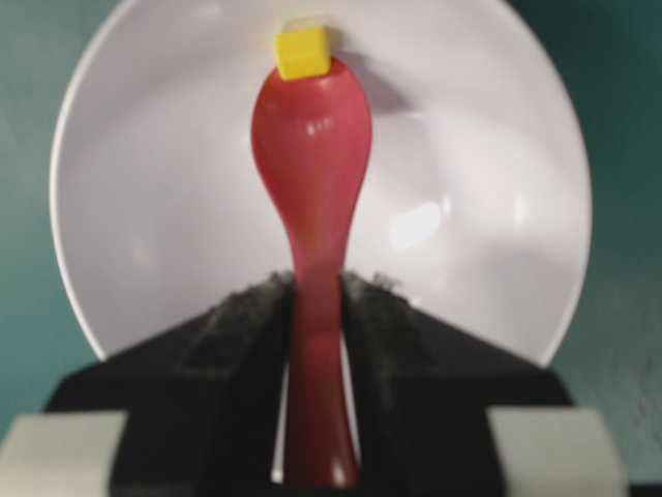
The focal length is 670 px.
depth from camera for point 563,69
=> 22.3 cm
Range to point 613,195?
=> 23.1 cm
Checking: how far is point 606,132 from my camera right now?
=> 22.6 cm
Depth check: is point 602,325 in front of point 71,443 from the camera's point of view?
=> no
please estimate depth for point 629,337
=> 24.1 cm
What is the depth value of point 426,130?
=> 22.0 cm
